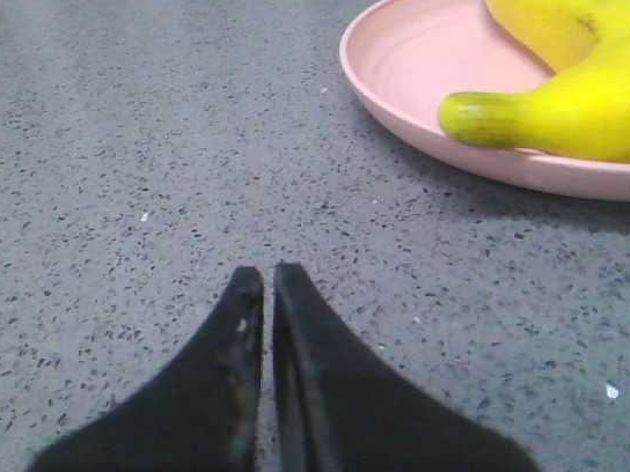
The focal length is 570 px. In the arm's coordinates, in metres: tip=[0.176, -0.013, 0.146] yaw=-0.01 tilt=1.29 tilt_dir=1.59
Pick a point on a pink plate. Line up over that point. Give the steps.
Pink plate: pixel (427, 43)
Going straight down, the gripper lands at: (269, 440)
Offset right in the image: about 0.086 m
Offset up in the image: about 0.215 m
Image right, in the arm's axes = (cos(yaw), sin(yaw)) = (cos(-0.01), sin(-0.01)) = (1.000, -0.010)
Image up, in the arm's axes = (-sin(yaw), cos(yaw)) = (0.010, 1.000)
Move = offset right * image right + offset up * image up = 0.086 * (1.000, -0.010) + 0.215 * (0.010, 1.000) = (0.088, 0.214) m
Goal = tip + move = (0.176, -0.013) + (0.088, 0.214) = (0.264, 0.201) m
Length of the move = sqrt(0.088^2 + 0.214^2) = 0.231 m
Lined up before moving (within 0.02 m)? 0.231 >= 0.02, so no
